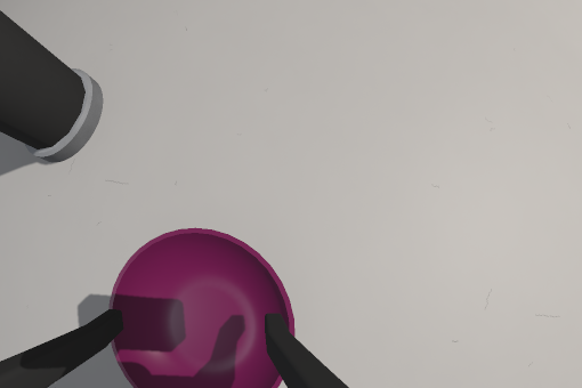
**Question:** How far should the hand move laterally to line up with pixel [425, 342]? Roughly is fine. Tell me briefly.
**Answer:** 14cm right, roughly.

**Question:** How far does the hand need to go straight ahead to be even with the bowl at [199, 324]? Roughly is fine. Tell me briefly.
**Answer:** Around 6cm forward.

**Question:** Teleop check — nudging the hand 2cm forward, would it still be short of pixel [425, 342]?
**Answer:** yes

**Question:** Measure how far pixel [450, 276] is from the gripper's fingertips. Roughly is fine. Tell me briefly.
**Answer:** About 16cm from pixel [450, 276].

